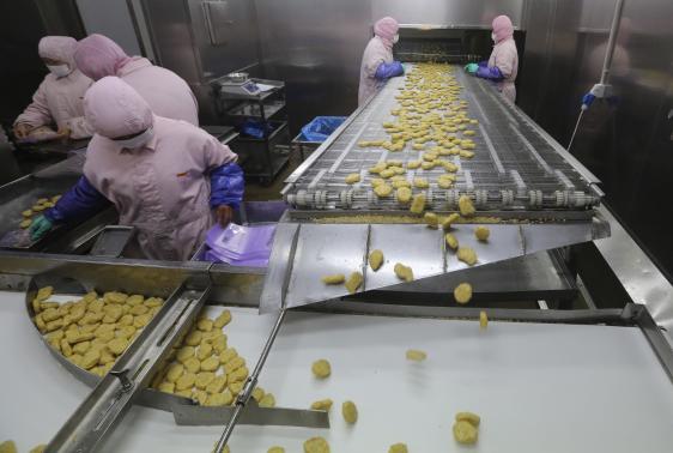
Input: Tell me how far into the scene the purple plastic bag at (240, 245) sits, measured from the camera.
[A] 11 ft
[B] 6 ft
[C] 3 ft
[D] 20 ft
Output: [B]
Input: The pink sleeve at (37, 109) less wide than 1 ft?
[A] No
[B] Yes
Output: [B]
